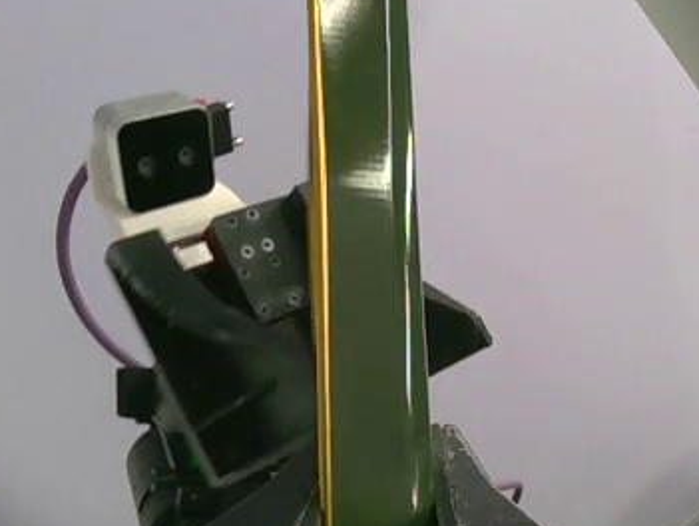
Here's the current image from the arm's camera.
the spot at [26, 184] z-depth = 879mm
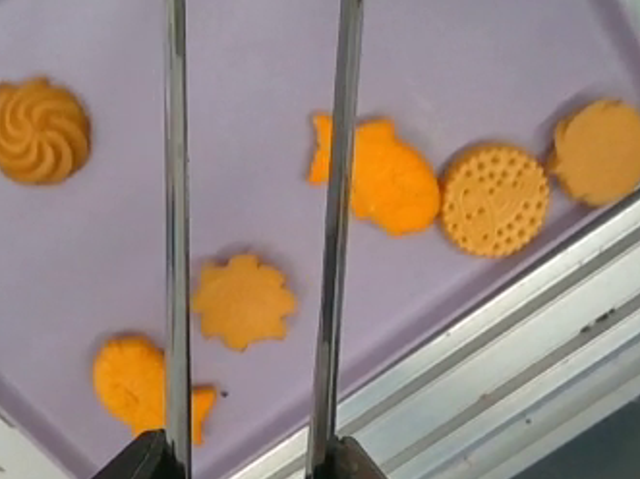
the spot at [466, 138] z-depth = 323mm
